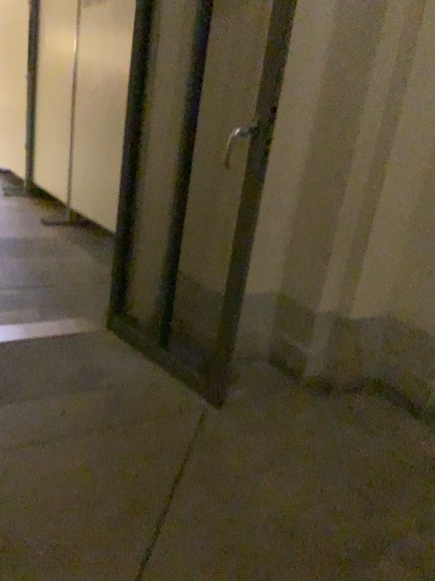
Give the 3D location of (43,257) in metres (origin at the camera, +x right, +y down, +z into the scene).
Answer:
(-1.11, -0.21, 3.57)

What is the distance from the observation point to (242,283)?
2052 millimetres

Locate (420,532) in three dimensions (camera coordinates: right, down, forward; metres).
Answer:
(0.59, 0.71, 1.65)

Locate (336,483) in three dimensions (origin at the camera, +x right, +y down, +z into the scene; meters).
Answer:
(0.38, 0.62, 1.81)

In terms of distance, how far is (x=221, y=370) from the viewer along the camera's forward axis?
7.00ft

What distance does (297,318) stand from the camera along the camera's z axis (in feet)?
8.08

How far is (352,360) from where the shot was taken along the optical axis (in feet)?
7.95

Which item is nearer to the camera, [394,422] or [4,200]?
[394,422]

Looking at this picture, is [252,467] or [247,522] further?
[252,467]

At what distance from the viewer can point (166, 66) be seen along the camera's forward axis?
2.49m

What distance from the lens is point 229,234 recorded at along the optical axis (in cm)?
233

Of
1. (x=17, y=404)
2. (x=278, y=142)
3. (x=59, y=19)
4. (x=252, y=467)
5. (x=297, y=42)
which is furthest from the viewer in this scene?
(x=59, y=19)

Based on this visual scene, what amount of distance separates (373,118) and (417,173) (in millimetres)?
306

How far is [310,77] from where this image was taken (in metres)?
2.23

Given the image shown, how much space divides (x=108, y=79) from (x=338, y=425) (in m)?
2.83

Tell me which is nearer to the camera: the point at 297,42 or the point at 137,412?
the point at 137,412

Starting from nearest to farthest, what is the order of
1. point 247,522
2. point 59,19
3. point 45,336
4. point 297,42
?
point 247,522
point 297,42
point 45,336
point 59,19

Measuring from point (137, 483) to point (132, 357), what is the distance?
85cm

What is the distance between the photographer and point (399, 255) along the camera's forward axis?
2.35 m

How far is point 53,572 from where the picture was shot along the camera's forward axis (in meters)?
1.32

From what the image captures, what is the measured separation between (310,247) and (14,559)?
160 cm

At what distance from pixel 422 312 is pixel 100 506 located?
4.90 ft

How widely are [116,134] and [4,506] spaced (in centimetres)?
284
